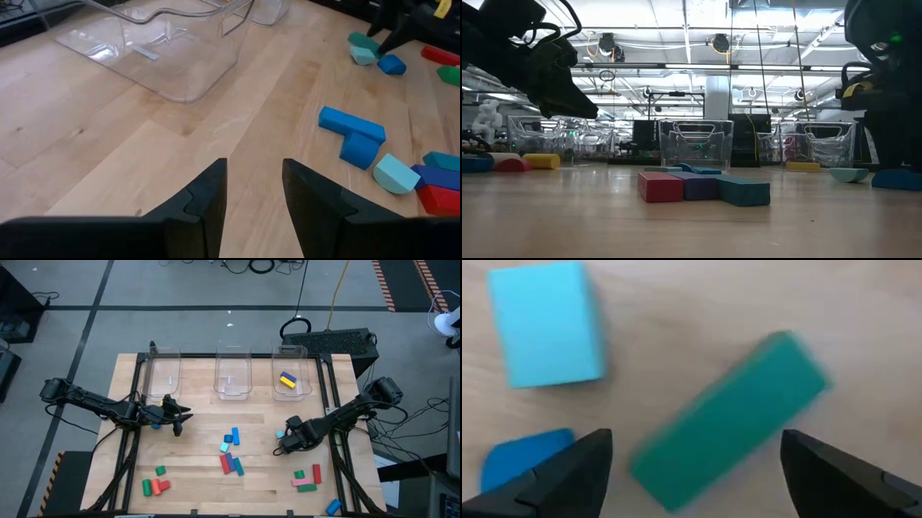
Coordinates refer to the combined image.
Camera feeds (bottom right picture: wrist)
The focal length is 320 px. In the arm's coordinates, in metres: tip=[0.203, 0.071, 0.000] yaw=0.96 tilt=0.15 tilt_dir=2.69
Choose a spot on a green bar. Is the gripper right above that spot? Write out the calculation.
Green bar: pixel (729, 419)
Spot straight below the gripper: (697, 434)
Gap right in the picture: about 0.011 m
Gap up in the picture: about 0.005 m
Picture right, in the arm's axes = (cos(yaw), sin(yaw)) = (cos(0.96), sin(0.96)) = (0.574, 0.819)
Picture up, in the arm's axes = (-sin(yaw), cos(yaw)) = (-0.819, 0.574)
Move = gap right * picture right + gap up * picture up = 0.011 * (0.574, 0.819) + 0.005 * (-0.819, 0.574) = (0.002, 0.012) m
Goal = tip + move = (0.203, 0.071) + (0.002, 0.012) = (0.205, 0.083) m
Distance to move = sqrt(0.002^2 + 0.012^2) = 0.012 m
Lined up (within 0.02 m)? 0.012 < 0.02, so yes
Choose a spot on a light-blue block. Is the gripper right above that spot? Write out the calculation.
Light-blue block: pixel (546, 323)
Spot straight below the gripper: (697, 434)
Gap right in the picture: about -0.049 m
Gap up in the picture: about 0.039 m
Picture right, in the arm's axes = (cos(yaw), sin(yaw)) = (cos(0.96), sin(0.96)) = (0.574, 0.819)
Picture up, in the arm's axes = (-sin(yaw), cos(yaw)) = (-0.819, 0.574)
Move = gap right * picture right + gap up * picture up = -0.049 * (0.574, 0.819) + 0.039 * (-0.819, 0.574) = (-0.060, -0.018) m
Goal = tip + move = (0.203, 0.071) + (-0.060, -0.018) = (0.143, 0.053) m
Distance to move = sqrt((-0.060)^2 + (-0.018)^2) = 0.063 m
Lined up (within 0.02 m)? 0.063 >= 0.02, so no
